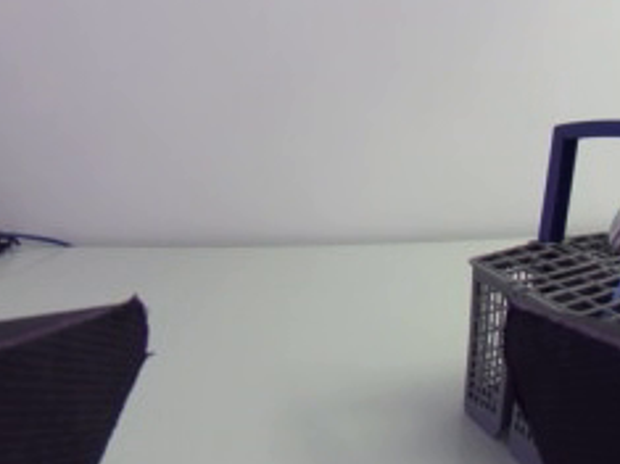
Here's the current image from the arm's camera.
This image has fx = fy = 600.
<question>Guess how far pixel (88,246) is from the lens. (in cm) Reply in plain English.</question>
<answer>The camera sees pixel (88,246) at a depth of 81.3 centimetres.</answer>
<question>If I'm looking through this camera, how far away is pixel (267,19), in cm? Reply in plain English.</question>
<answer>From the viewpoint of this photo, pixel (267,19) is 72.6 centimetres away.</answer>
<question>Based on this photo, what's the distance between pixel (600,143) and pixel (267,19), in cm? Reply in plain English.</question>
<answer>The Euclidean distance from pixel (600,143) to pixel (267,19) measures 50.2 centimetres.</answer>
<question>Which of pixel (114,388) or pixel (600,143) is the shorter distance from the camera? Reply in plain English.</question>
<answer>Pixel (114,388) and pixel (600,143) differ in depth, and the closer of them is pixel (114,388).</answer>
<question>Roughly how far is pixel (54,117) from pixel (114,388) in the actual scene, in cm? Reply in plain English.</question>
<answer>Pixel (114,388) lies at a distance from pixel (54,117) of about 76.0 centimetres.</answer>
<question>I want to know how far pixel (30,101) is from the camera. (in cm) Reply in plain English.</question>
<answer>The range from the camera to pixel (30,101) is 75.0 centimetres.</answer>
